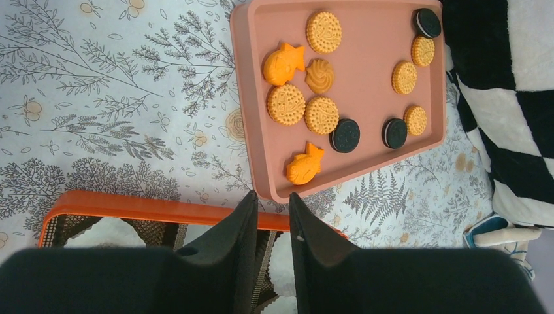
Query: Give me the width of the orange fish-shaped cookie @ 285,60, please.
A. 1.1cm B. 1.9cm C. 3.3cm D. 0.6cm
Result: C. 3.3cm
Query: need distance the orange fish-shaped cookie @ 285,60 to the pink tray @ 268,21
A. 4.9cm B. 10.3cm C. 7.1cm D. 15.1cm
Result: A. 4.9cm
